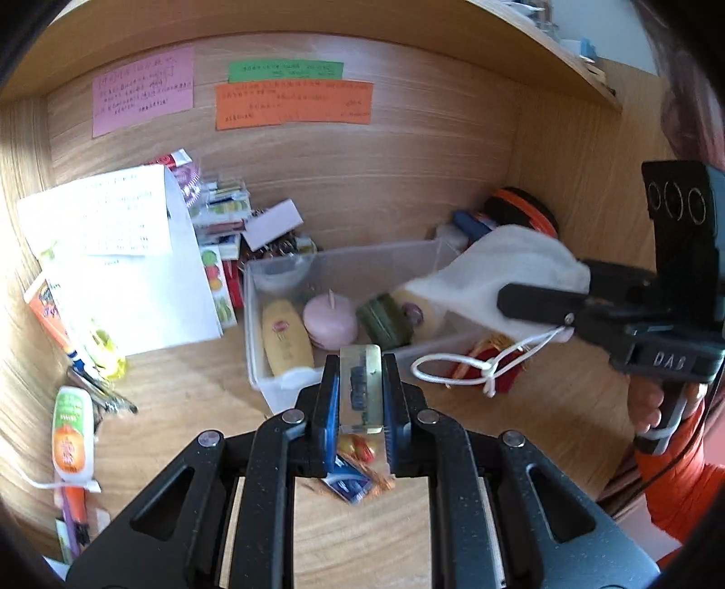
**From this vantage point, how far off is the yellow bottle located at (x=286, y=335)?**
27.2 cm

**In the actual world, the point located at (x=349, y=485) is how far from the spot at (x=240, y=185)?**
33.3 cm

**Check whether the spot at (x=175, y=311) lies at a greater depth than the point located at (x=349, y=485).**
yes

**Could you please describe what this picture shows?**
A black gripper is in front of a cluttered wooden desk with a clear plastic bin of assorted items, while a second gripper on the right holds a whitish pouch with a white cord.

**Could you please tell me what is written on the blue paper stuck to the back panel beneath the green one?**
That paper is orange, not blue, and its writing is too small to read.

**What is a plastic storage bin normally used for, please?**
Holding and organising small items.

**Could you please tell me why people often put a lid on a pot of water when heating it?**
The lid traps heat, so the water boils sooner.

